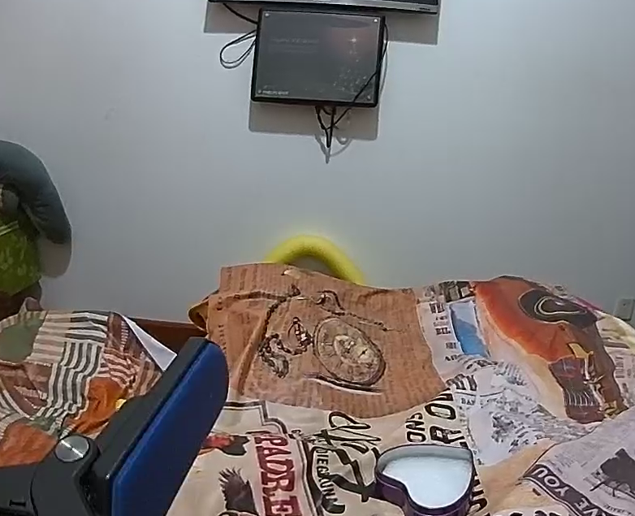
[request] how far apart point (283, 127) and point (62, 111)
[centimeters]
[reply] 83.6 cm.
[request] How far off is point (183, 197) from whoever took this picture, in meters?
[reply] 1.645 m.
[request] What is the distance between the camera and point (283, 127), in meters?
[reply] 1.571 m.
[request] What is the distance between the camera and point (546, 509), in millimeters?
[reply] 373 mm.
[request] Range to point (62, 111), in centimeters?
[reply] 158.2 cm.
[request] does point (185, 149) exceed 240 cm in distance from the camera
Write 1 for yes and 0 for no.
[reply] 0
